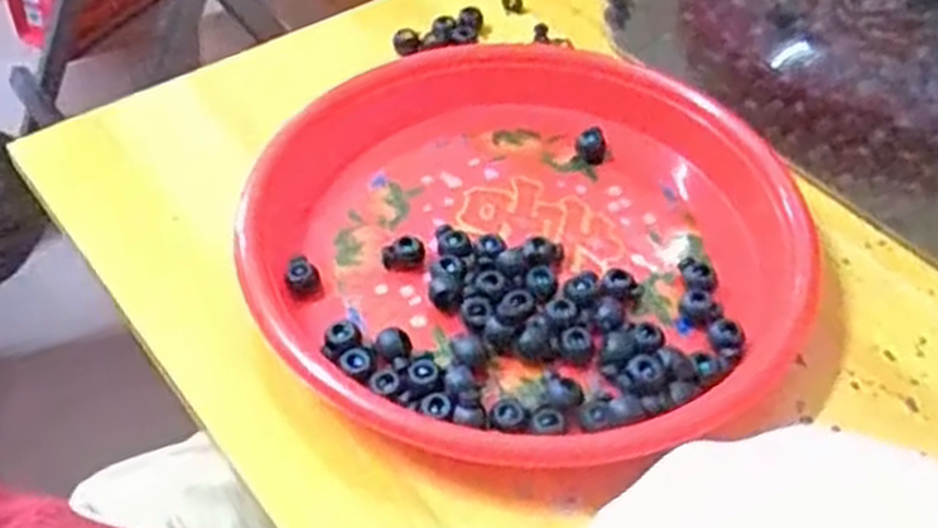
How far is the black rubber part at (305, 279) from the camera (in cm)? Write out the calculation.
Edge pixels: (302, 255), (302, 298)
Real size ≈ 1.9 cm
Size in pixels = 298 − 255 = 43 px
Focal length ≈ 1000 px
Depth = focal length × real size ÷ size in pixels = 1000 × 1.9 ÷ 43 = 44.2 cm
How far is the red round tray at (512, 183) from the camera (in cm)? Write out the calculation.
Edge pixels: (235, 255), (822, 255)
Real size ≈ 27.3 cm
Size in pixels = 822 − 235 = 587 px
Depth = focal length × real size ÷ size in pixels = 1000 × 27.3 ÷ 587 = 46.5 cm
